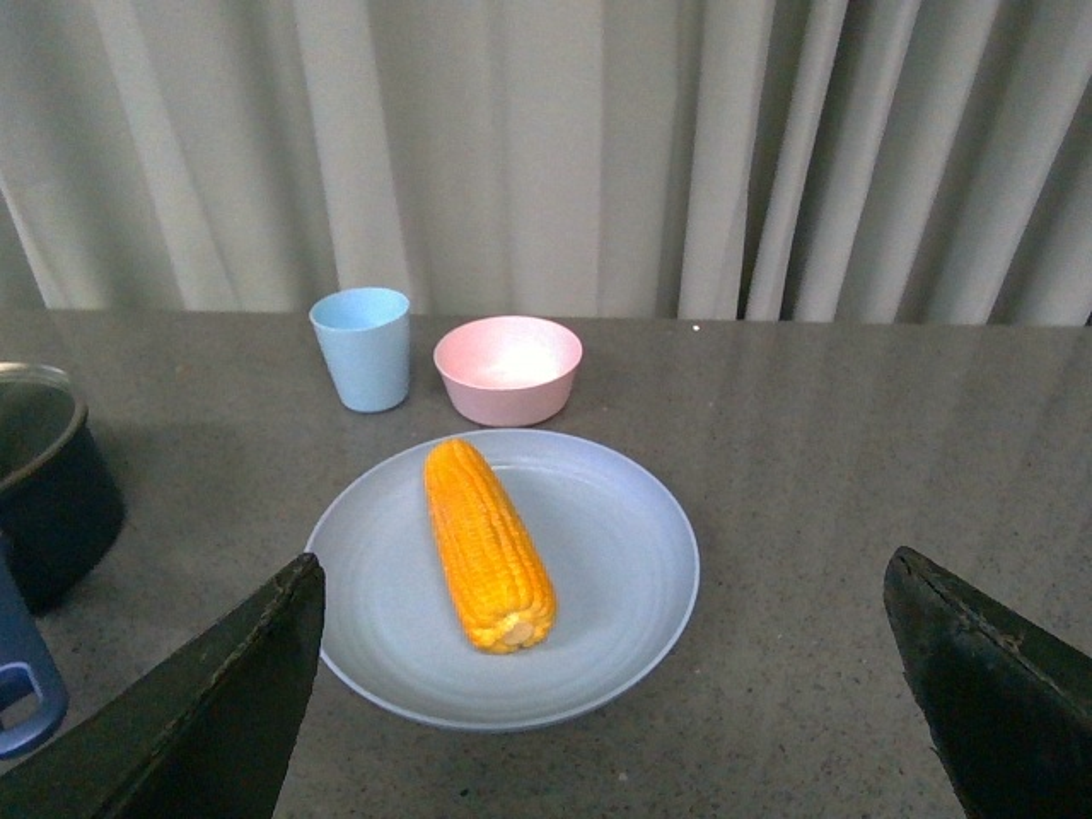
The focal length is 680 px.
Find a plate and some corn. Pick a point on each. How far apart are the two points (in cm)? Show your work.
Plate: at (611, 533), depth ≈ 43.2 cm
Corn: at (499, 580), depth ≈ 34.7 cm
Gap across the image ≈ 6.6 cm
Depth gap = 43.2 − 34.7 = 8.5 cm
Straight-line distance = √(gap across the image² + depth gap²) = √(6.6² + 8.5²) = 10.8 cm
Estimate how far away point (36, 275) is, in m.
0.715
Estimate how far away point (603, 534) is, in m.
0.433
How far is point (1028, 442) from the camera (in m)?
0.530
